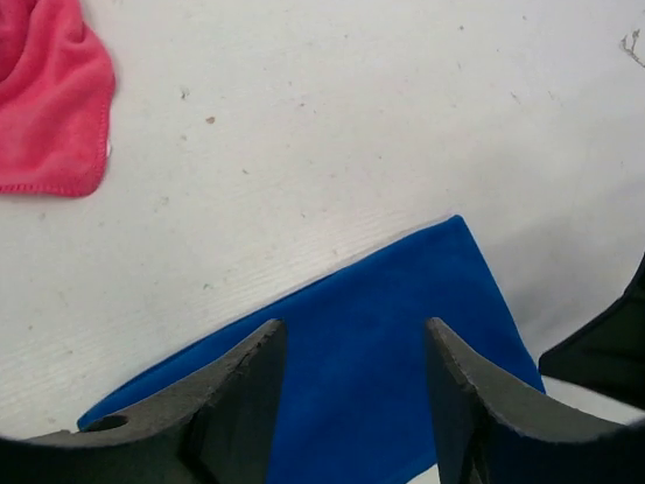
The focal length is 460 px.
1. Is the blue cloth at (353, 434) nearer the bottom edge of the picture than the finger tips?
Yes.
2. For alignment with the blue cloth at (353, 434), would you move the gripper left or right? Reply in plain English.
From what I can see, left.
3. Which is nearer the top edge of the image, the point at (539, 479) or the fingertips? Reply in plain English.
The fingertips are closer to the top edge than the point at (539, 479).
